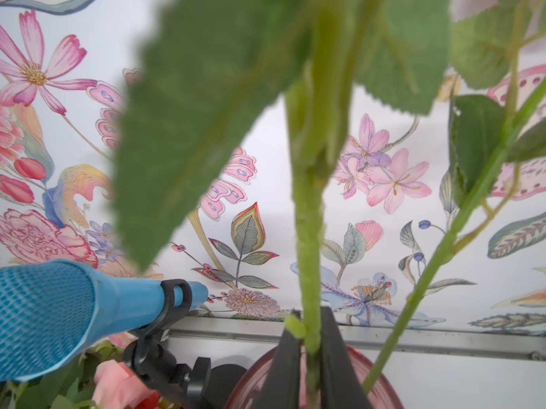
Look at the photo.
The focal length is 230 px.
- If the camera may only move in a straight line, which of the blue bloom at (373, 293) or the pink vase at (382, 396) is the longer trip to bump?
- the blue bloom
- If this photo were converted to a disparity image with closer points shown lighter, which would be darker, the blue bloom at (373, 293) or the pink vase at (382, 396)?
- the blue bloom
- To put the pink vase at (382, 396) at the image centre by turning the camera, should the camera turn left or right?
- right
